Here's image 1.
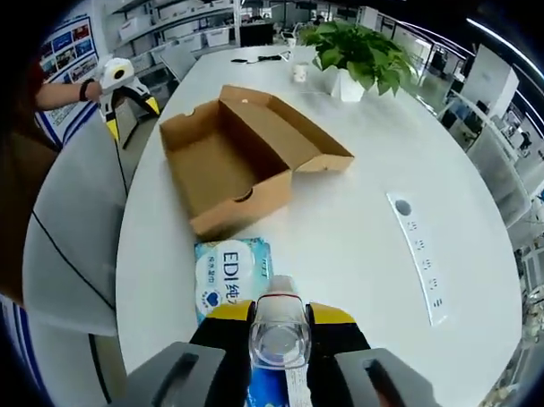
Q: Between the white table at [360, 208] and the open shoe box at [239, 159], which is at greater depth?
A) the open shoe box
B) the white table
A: A) the open shoe box
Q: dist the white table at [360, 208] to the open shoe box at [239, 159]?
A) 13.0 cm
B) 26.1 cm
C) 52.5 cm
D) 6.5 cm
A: B) 26.1 cm
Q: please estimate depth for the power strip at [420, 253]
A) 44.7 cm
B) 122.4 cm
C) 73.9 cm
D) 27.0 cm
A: D) 27.0 cm
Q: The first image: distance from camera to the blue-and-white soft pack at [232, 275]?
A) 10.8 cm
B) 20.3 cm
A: B) 20.3 cm
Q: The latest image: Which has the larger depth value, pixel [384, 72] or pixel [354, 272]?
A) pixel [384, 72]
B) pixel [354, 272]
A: A) pixel [384, 72]
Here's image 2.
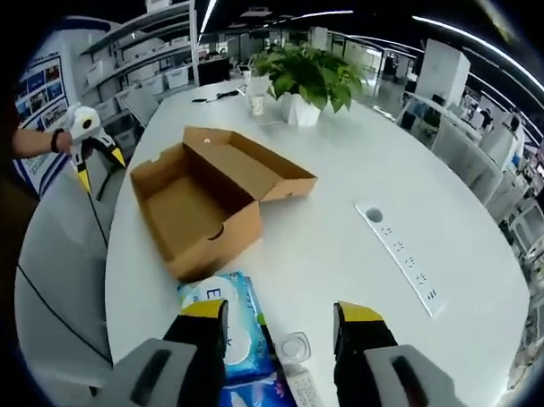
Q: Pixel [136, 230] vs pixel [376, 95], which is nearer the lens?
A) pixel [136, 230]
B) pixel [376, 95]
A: A) pixel [136, 230]
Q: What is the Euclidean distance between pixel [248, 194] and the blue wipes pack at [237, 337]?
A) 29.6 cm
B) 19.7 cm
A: B) 19.7 cm
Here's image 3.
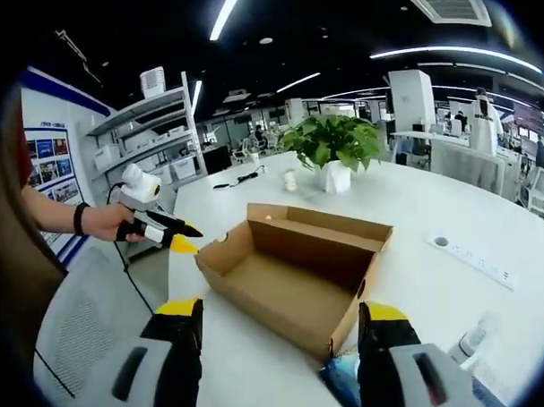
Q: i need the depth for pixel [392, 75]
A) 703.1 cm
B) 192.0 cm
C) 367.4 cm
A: C) 367.4 cm
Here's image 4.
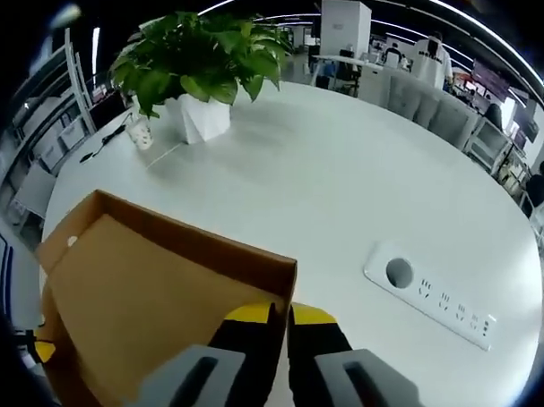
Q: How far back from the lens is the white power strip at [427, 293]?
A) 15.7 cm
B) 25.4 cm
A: A) 15.7 cm
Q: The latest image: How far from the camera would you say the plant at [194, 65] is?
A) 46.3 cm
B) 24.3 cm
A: B) 24.3 cm
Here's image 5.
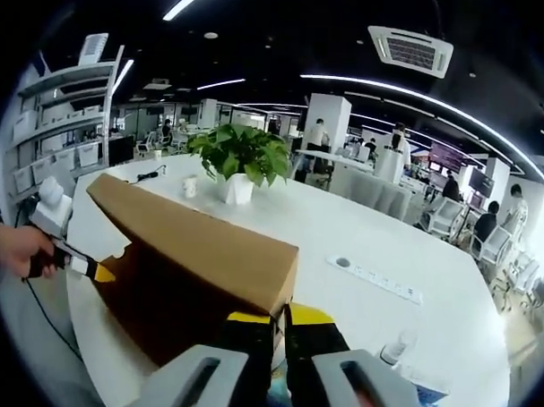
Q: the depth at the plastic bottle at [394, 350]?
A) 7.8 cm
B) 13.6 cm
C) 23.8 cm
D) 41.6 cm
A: B) 13.6 cm
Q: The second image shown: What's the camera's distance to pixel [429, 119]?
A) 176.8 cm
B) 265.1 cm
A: B) 265.1 cm
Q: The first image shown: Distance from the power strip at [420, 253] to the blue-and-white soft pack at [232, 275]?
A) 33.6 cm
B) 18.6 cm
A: A) 33.6 cm
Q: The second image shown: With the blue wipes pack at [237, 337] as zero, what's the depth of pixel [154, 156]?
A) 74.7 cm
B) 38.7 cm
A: B) 38.7 cm
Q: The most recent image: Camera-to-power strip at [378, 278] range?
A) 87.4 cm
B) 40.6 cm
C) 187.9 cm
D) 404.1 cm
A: B) 40.6 cm
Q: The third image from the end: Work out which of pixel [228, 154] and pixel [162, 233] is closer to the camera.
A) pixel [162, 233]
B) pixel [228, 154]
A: A) pixel [162, 233]
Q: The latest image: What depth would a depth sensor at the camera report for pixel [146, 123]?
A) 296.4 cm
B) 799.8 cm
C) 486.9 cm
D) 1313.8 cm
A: C) 486.9 cm
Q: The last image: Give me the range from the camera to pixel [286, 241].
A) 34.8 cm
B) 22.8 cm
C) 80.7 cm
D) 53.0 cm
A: D) 53.0 cm
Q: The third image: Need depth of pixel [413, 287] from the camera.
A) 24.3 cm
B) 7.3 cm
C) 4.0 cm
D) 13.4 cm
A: A) 24.3 cm
